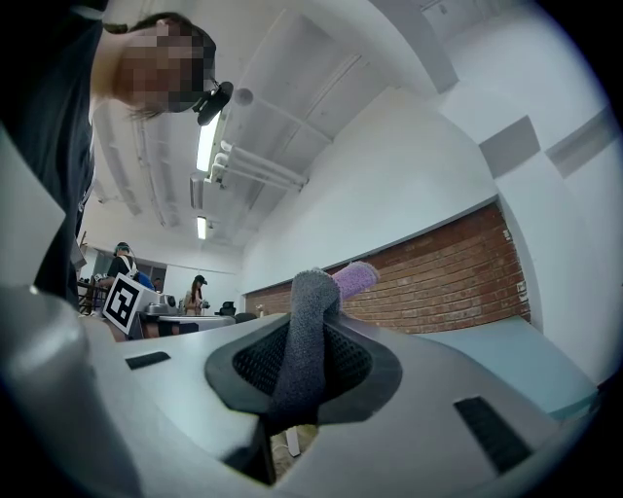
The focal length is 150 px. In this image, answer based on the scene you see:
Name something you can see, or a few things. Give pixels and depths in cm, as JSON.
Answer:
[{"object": "cloth", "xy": [310, 336], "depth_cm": 8.3}]

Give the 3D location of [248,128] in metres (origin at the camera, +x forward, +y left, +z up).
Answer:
(1.771, 0.879, 1.680)

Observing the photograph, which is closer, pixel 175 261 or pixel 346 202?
pixel 346 202

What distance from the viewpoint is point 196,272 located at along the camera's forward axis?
3.956 m

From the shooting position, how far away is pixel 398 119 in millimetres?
1008

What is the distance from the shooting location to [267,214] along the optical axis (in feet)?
11.614

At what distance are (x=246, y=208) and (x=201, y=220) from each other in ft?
3.741

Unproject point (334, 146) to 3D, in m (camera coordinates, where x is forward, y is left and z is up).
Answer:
(1.801, -0.369, 1.321)

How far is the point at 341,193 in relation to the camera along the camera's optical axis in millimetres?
1527

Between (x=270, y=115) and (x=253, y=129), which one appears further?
(x=253, y=129)

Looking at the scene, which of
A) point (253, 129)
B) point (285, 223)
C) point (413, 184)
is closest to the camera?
point (413, 184)

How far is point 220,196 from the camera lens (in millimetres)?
2306

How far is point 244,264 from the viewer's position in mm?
4676

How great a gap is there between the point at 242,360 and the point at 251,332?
0.018m

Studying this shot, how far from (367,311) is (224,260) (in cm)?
488.7

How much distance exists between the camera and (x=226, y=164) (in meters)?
1.695

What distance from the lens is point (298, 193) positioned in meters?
2.411

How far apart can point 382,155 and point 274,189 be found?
2119 mm
